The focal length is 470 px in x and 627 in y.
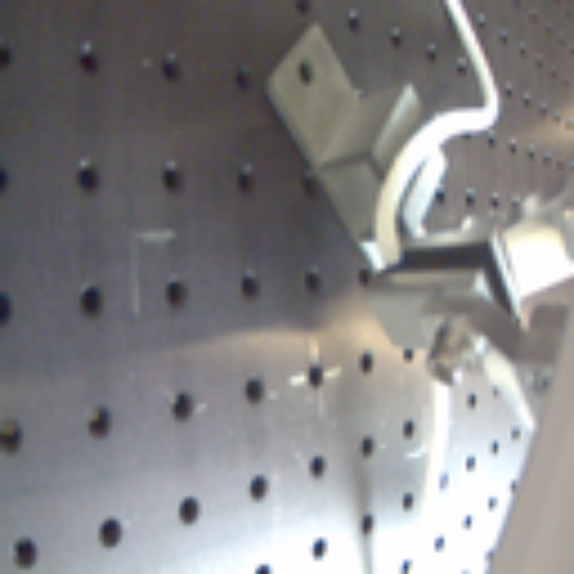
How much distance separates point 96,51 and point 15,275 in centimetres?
5.0

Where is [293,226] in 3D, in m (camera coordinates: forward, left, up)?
(0.154, -0.001, 0.016)

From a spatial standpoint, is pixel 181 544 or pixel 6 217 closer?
pixel 6 217

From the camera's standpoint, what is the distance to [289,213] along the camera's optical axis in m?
0.153

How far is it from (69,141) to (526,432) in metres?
0.267

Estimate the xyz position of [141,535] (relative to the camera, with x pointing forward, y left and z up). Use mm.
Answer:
(124, 43, -53)

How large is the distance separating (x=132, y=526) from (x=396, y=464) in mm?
109

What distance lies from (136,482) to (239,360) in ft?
0.136

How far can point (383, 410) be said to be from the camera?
0.592 ft

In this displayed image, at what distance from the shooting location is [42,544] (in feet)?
0.351

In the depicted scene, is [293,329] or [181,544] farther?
[293,329]

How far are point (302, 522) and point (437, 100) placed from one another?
14.6cm

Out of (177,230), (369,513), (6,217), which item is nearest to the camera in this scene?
(6,217)

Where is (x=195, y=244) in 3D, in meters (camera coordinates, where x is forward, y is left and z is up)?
(0.133, 0.028, 0.010)

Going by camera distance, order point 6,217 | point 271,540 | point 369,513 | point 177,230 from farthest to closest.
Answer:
point 369,513 → point 271,540 → point 177,230 → point 6,217

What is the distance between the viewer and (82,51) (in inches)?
4.46

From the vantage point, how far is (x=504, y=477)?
0.244 metres

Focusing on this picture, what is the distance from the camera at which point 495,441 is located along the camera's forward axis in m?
0.237

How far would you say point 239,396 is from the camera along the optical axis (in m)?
0.143

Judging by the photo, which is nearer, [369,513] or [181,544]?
[181,544]

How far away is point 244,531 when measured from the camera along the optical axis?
0.144 meters

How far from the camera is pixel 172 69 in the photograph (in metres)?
0.132
